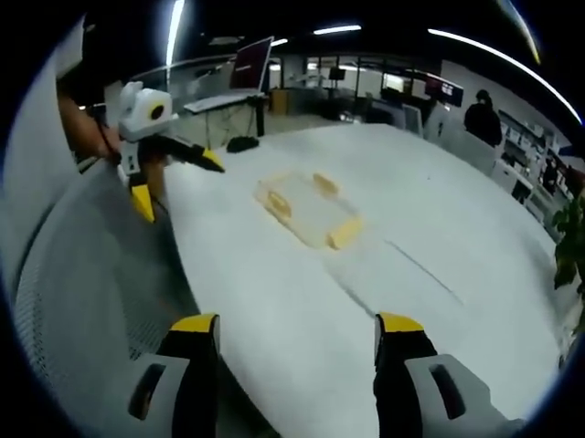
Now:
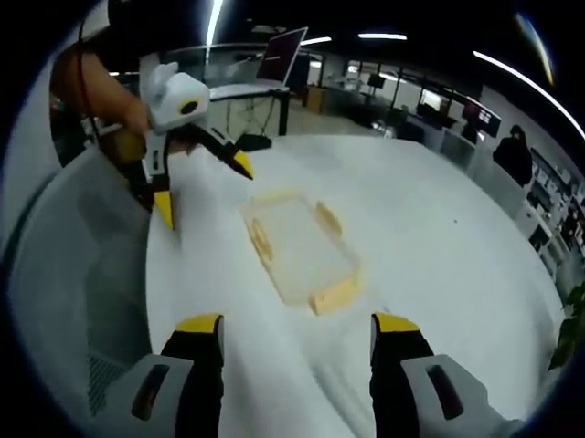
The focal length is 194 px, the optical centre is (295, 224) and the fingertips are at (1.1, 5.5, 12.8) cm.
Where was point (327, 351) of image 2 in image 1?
[351, 273]
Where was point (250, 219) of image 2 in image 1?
[265, 193]
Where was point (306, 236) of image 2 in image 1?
[311, 200]
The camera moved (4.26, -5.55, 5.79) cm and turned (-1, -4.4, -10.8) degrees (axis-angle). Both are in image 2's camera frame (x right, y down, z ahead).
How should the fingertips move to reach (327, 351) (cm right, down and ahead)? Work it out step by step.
Match in image 1: (351, 273)
Lens distortion: too large to triangulate
Depth by eye ≈ 15.8 cm
Right of the camera ≈ 3.1 cm
Down from the camera ≈ 12.5 cm
Offset = (right, down, depth) - fingertips = (3.1, 12.5, 15.8) - (1.1, 5.5, 12.8) = (2.0, 7.0, 3.0) cm
Would the fingertips close on that exact spot? no
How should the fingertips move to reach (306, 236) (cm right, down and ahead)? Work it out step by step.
Match in image 1: (311, 200)
Lens distortion: small
Without the rotation = (311, 200) rotated by (1, 4.4, 10.8) degrees = (331, 201)
Shift in y = 201 - 236 = -35 px
Pixels from centre = 201 - 224 = -23 px
Depth = (focal length * move down - pixels from centre * move ahead) / shift = (194 * (-5.55) - (-23) * 5.79) / (-35) = (-1076.7 - (-133.17)) / (-35) = -943.53 / (-35) = 27.0 cm
Right of the camera = (x - centre x) * depth / focal length = (306 - 295) * 27.0 / 194 = 1.5 cm
Down from the camera = (y - centre y) * depth / focal length = (236 - 224) * 27.0 / 194 = 1.7 cm
Offset = (right, down, depth) - fingertips = (1.5, 1.7, 27.0) - (1.1, 5.5, 12.8) = (0.4, -3.8, 14.2) cm
Would the fingertips close on that exact spot? no
